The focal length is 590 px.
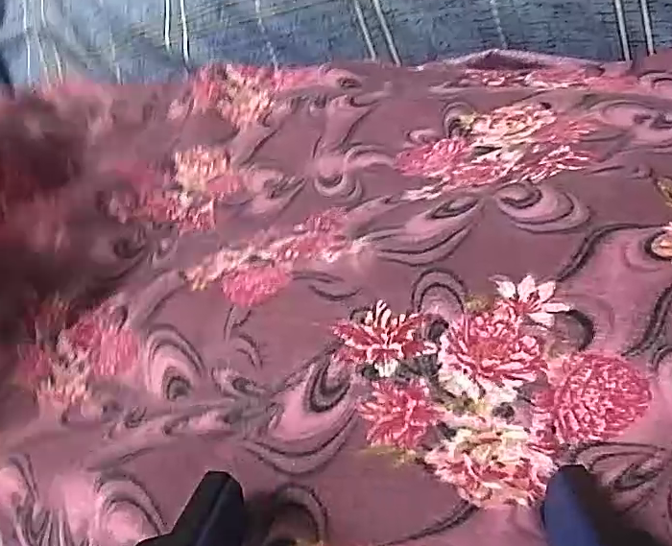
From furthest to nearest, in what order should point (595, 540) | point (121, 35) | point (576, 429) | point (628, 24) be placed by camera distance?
point (121, 35) > point (628, 24) > point (576, 429) > point (595, 540)

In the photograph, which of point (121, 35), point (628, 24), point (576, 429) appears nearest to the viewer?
point (576, 429)

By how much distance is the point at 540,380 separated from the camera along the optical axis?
11.9 centimetres

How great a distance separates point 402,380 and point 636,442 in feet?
0.176

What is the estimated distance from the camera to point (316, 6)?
0.388 meters

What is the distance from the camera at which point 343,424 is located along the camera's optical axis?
13.0 centimetres

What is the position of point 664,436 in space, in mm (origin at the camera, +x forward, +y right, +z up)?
(101, 65, -32)

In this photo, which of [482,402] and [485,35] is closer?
[482,402]

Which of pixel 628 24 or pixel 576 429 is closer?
pixel 576 429

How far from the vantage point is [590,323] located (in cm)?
12.2

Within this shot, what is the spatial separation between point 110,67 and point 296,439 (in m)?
0.467

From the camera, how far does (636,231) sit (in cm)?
13.3

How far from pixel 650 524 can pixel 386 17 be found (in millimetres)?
349

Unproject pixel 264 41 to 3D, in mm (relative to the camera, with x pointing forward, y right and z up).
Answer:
(421, -56, 174)

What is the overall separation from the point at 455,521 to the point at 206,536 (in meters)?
0.048

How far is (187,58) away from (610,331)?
43.0cm

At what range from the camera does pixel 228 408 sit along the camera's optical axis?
0.144 m

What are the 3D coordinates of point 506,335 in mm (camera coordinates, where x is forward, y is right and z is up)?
(129, 38, -14)

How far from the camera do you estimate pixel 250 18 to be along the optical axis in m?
0.419

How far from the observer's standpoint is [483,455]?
11.4 centimetres

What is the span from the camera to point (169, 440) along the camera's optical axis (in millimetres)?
141

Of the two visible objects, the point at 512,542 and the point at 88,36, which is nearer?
the point at 512,542

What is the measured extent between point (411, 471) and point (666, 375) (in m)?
0.057
